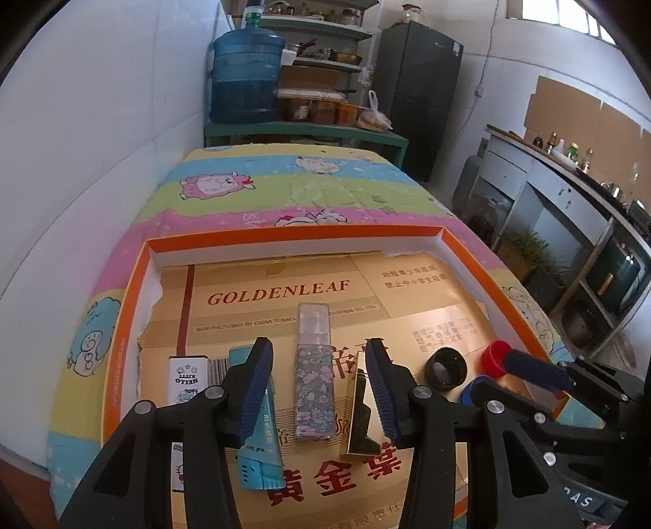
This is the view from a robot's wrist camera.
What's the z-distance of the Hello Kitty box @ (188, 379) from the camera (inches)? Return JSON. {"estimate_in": 4.6}
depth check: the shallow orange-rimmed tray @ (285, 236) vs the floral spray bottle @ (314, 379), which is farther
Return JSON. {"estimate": "shallow orange-rimmed tray"}
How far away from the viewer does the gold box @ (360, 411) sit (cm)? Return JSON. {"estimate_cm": 11.7}
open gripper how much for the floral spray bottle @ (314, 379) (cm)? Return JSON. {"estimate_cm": 2.1}
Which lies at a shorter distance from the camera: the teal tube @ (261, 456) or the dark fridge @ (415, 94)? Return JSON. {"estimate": "teal tube"}
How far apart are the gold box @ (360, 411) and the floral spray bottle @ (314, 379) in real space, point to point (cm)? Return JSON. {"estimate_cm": 3.0}
